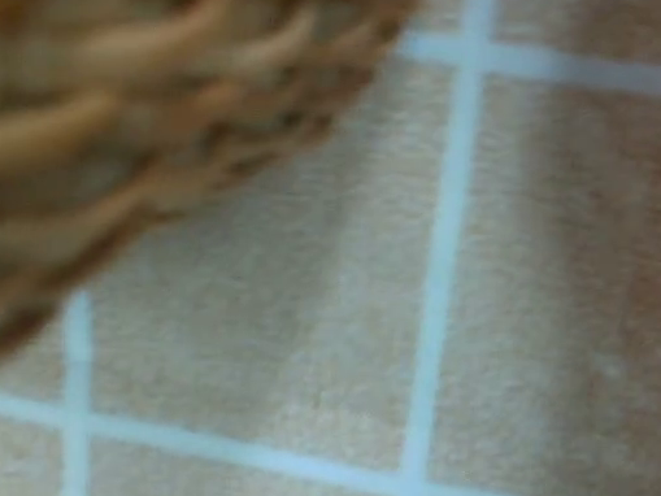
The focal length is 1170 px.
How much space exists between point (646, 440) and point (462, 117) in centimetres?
3.9

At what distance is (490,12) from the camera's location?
0.11 meters

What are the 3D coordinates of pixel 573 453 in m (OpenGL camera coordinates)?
(0.026, -0.022, -0.124)

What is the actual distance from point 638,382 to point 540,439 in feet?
0.04

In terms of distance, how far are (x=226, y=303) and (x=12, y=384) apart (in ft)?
0.10

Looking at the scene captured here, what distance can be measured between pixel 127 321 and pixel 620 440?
5.6 centimetres

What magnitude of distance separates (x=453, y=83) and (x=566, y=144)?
1.3cm

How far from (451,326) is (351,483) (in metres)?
0.02

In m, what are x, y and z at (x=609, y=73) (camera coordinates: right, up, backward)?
(0.027, 0.017, -0.111)

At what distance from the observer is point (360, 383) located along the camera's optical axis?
0.13 meters

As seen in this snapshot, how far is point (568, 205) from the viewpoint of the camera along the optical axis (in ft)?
0.38

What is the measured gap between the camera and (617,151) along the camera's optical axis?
0.11 m

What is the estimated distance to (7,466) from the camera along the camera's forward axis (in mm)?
148

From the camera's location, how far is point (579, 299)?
0.390 feet

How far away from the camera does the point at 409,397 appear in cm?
12.8

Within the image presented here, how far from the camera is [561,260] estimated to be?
0.12m

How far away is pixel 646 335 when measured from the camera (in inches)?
4.65

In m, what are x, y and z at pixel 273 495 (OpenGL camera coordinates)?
(-0.007, -0.029, -0.138)
